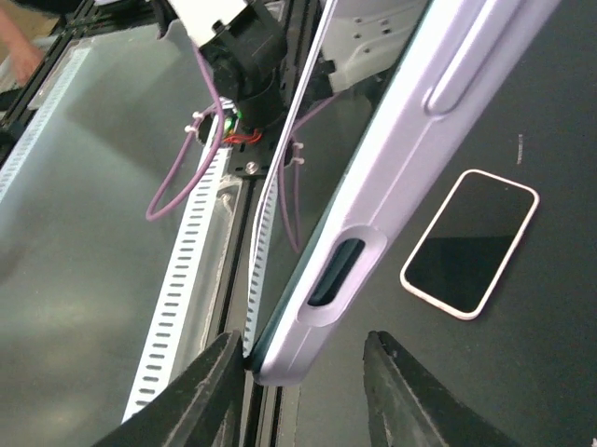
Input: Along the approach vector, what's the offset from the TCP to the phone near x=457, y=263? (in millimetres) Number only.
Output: 219
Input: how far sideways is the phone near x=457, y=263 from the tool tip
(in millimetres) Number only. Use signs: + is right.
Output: 144
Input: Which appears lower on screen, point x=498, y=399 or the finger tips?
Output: point x=498, y=399
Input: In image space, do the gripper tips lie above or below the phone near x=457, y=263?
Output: below
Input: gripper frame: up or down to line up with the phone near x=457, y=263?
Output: down
